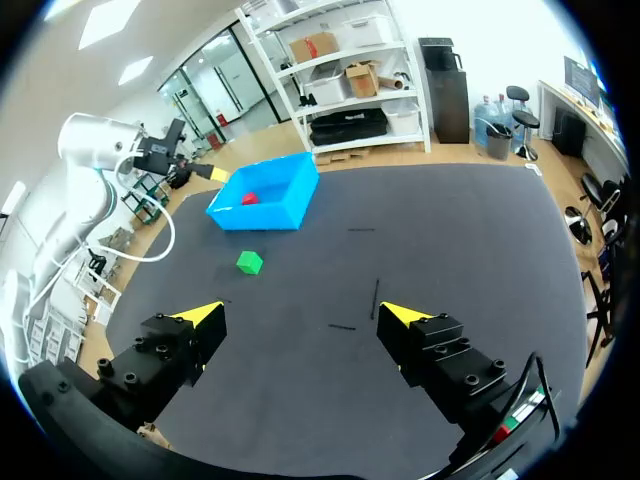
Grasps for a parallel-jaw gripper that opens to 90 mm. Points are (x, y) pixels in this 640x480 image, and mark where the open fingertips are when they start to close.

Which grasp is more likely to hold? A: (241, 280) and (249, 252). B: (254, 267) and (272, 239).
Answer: A

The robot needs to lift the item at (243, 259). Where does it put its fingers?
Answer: [[239, 278], [257, 250]]

